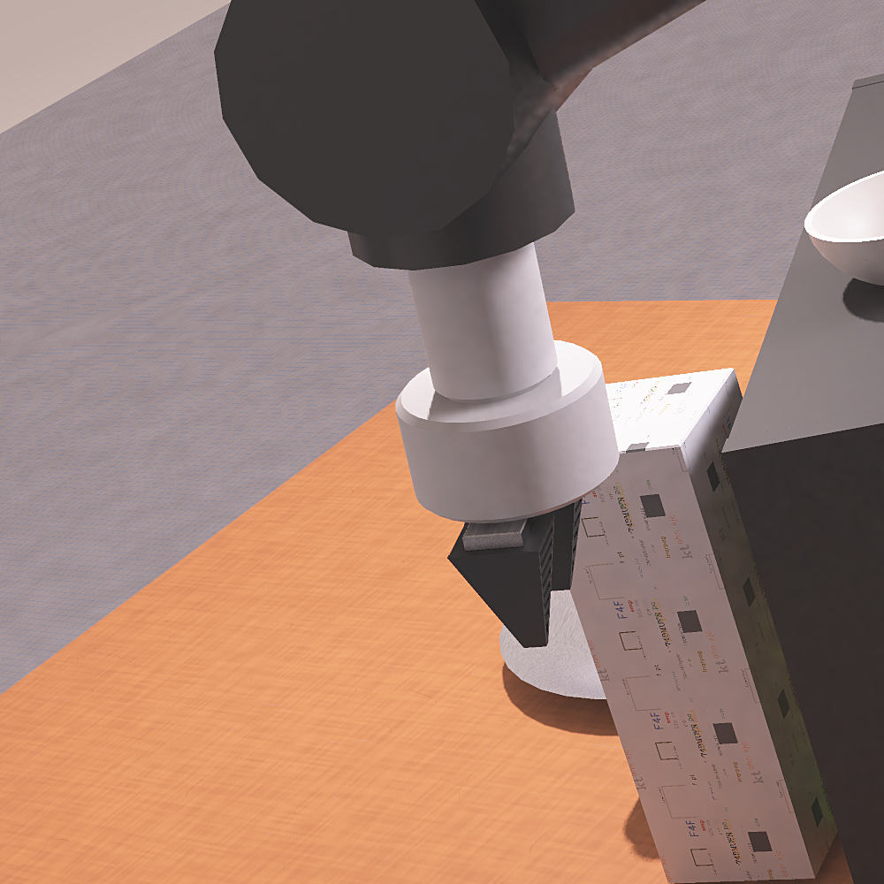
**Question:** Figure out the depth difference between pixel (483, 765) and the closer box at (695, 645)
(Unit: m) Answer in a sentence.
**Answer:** It's 0.22 metres deeper.

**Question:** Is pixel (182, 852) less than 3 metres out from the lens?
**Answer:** Yes

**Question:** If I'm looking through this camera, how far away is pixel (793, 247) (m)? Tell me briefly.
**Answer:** Roughly 4.12 metres.

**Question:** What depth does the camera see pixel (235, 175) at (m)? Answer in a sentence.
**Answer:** It's 5.41 metres away.

